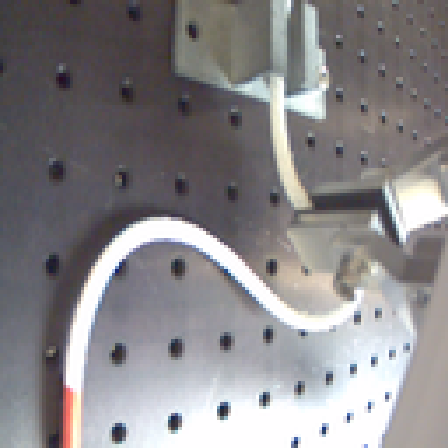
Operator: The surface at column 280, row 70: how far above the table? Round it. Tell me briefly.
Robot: It's 3 centimeters up.
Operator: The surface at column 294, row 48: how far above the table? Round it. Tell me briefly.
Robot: Its height is 2 centimeters.
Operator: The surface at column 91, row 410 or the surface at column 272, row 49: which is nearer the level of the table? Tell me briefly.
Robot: It's the surface at column 91, row 410.
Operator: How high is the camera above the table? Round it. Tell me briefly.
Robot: It's 13 centimeters up.
